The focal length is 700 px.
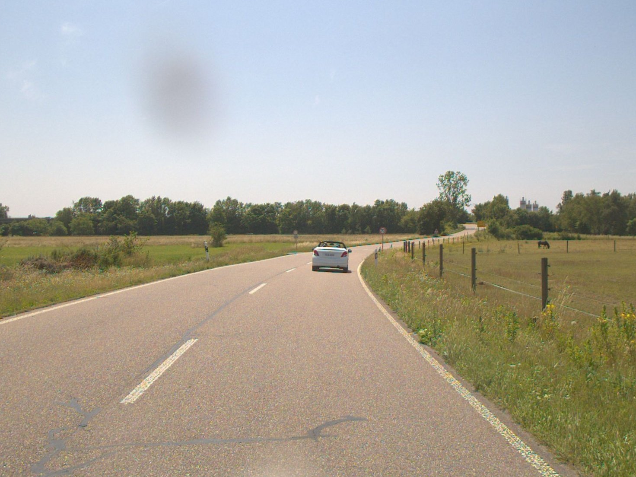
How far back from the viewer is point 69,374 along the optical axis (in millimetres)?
7380

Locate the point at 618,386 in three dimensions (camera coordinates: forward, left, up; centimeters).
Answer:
(685, -292, -136)

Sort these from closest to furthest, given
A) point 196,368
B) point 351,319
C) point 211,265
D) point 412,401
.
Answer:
1. point 412,401
2. point 196,368
3. point 351,319
4. point 211,265

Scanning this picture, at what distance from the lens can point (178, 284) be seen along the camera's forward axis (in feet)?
68.0

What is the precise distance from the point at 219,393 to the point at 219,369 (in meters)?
1.20

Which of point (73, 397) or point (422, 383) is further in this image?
point (422, 383)

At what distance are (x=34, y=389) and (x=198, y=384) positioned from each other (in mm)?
1569

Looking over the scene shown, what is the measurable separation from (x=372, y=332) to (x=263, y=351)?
98.0 inches

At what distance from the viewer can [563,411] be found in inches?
223

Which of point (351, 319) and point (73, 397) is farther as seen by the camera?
point (351, 319)

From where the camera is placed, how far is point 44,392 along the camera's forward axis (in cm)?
649

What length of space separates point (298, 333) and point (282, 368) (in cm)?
290

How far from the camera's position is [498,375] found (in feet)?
22.8

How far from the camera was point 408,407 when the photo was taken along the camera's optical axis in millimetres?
6333

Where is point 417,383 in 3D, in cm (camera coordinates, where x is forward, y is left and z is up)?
(737, -104, -145)

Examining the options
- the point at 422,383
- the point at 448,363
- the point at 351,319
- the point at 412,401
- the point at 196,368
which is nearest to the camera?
the point at 412,401

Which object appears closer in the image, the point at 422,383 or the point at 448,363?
the point at 422,383

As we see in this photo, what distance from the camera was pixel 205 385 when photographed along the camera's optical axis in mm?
7064

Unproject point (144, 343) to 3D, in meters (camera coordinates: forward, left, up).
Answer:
(9.64, 2.41, -1.39)

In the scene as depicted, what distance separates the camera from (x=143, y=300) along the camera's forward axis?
617 inches

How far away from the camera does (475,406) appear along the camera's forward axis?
652 centimetres

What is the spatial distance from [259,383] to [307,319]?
565 centimetres

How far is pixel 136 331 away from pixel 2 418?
16.7 ft
